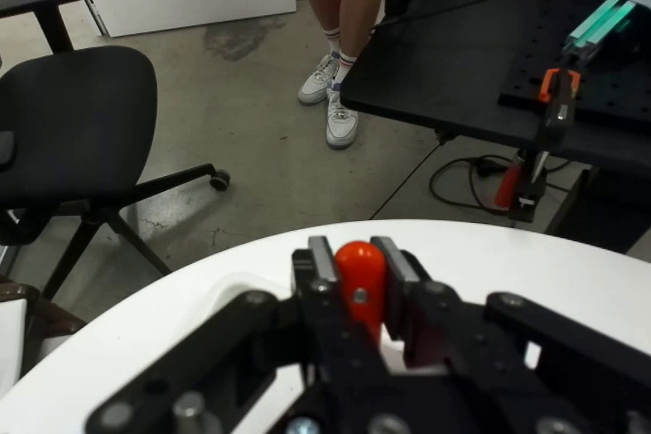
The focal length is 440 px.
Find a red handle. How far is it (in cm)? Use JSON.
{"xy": [361, 280], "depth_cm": 14.9}
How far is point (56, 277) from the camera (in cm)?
131.0
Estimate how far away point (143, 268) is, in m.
1.394
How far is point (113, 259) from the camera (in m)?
1.441
